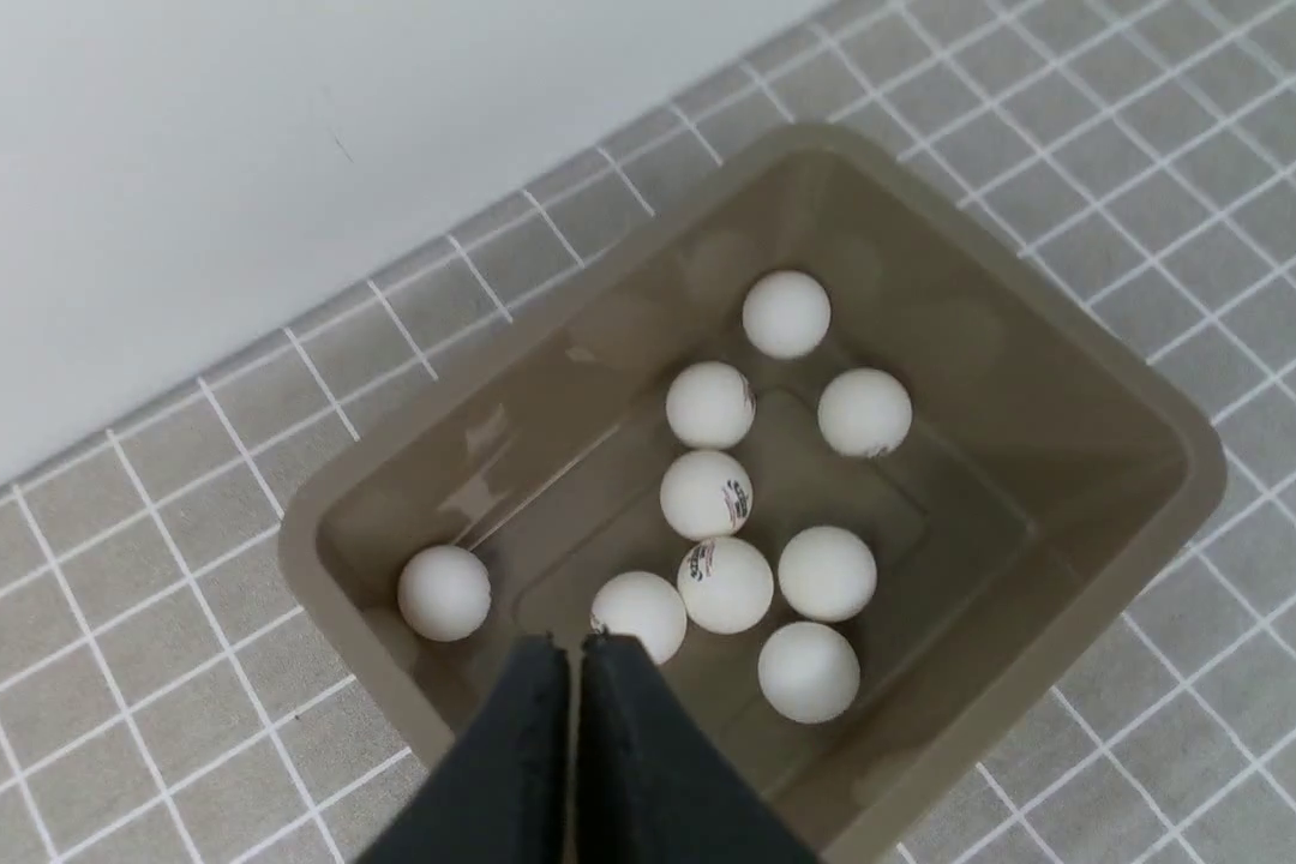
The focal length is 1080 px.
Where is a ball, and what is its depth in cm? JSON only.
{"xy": [810, 667], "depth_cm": 42.6}
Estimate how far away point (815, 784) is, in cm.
43.0
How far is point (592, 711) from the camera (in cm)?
10.3
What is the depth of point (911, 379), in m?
0.504
